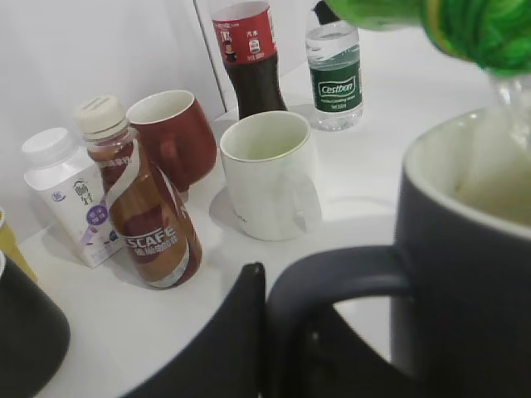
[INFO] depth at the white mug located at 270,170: 320 mm
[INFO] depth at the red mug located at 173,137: 430 mm
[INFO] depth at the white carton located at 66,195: 346 mm
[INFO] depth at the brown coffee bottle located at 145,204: 299 mm
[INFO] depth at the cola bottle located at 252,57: 426 mm
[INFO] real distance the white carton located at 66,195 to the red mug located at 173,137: 125 mm
